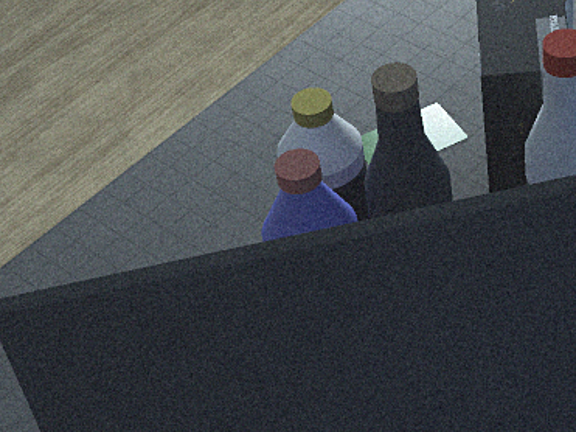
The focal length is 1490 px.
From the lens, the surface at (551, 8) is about 108.9 cm away.
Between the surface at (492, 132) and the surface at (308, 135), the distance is 13.5 cm.
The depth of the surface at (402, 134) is 97.9 cm.
